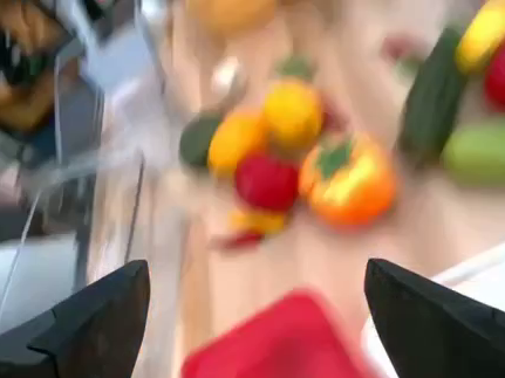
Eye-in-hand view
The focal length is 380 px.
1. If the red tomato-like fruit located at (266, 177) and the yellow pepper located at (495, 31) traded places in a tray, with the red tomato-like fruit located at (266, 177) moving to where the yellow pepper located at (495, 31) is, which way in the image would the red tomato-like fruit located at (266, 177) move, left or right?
right
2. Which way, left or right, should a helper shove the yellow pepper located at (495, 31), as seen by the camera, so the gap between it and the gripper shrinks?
left
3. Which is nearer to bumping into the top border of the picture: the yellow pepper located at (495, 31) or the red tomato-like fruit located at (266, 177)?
the yellow pepper
